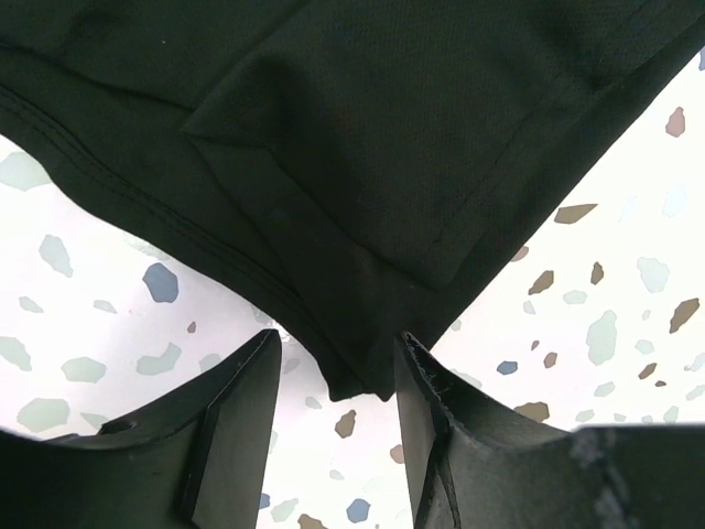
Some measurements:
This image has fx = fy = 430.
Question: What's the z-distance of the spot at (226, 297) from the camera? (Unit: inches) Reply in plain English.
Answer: The spot at (226, 297) appears at a camera distance of 6.4 in.

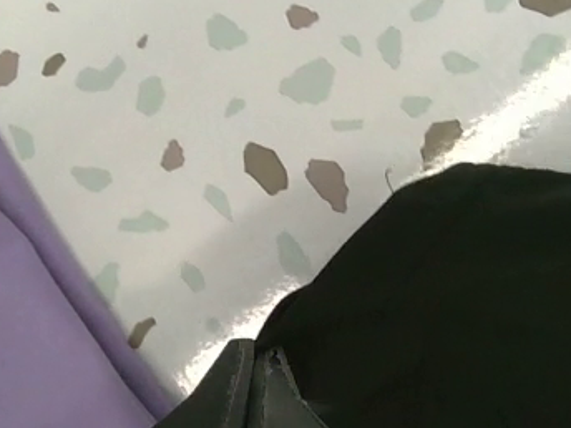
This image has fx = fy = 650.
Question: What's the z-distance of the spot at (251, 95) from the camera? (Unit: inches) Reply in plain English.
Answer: The spot at (251, 95) appears at a camera distance of 9.1 in.

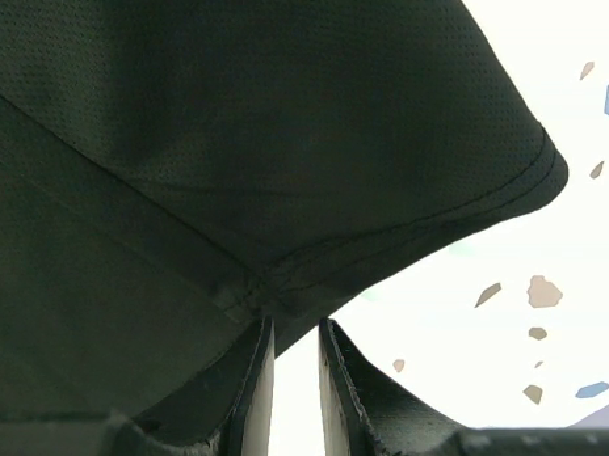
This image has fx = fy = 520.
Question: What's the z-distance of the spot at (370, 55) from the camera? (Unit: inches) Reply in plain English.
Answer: The spot at (370, 55) appears at a camera distance of 4.7 in.

